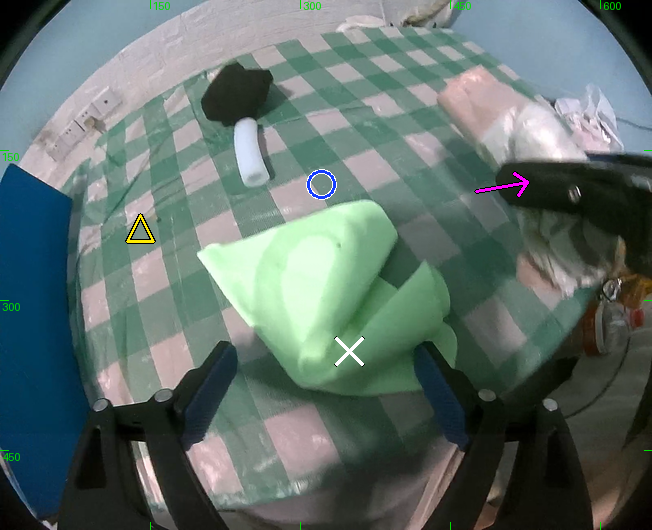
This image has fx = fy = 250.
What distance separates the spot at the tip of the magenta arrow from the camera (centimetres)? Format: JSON {"answer_cm": 6.1}
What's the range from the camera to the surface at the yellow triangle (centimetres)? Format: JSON {"answer_cm": 15.8}
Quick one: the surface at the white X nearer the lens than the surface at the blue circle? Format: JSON {"answer": true}
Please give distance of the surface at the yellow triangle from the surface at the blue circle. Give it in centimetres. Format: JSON {"answer_cm": 14.7}
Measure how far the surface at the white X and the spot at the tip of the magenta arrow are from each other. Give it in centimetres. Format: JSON {"answer_cm": 9.8}
